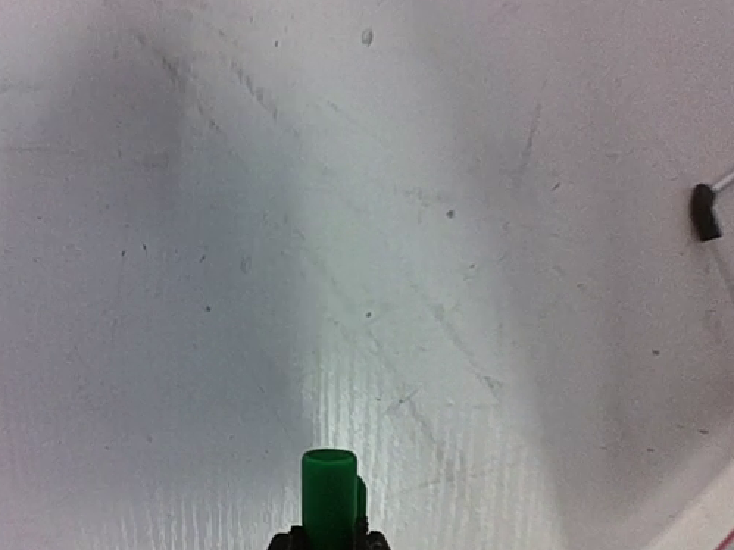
What distance is pixel <678, 188> from the camera at in cm? Just the number. Answer: 18.8
Say whether pixel <578, 140> is located less than 31 cm from the camera that shot this. Answer: Yes.
Give me the range from the camera to pixel <721, 531>. Report lengths in cm. Just the number. Answer: 19.4
What's the camera's distance to pixel <447, 472> in cm? Just the number. Answer: 15.4
Pixel <553, 383>: less than 7 cm from camera? Answer: No.
Tell me the distance from the viewpoint to pixel <400, 499>. Report lengths in cm. Just the number. Answer: 14.9
distance pixel <721, 531> and pixel <553, 383>
Report lengths in cm. Just the number. Answer: 15.8
Distance of pixel <684, 502> from the lens in cm? Just the number. Answer: 18.5
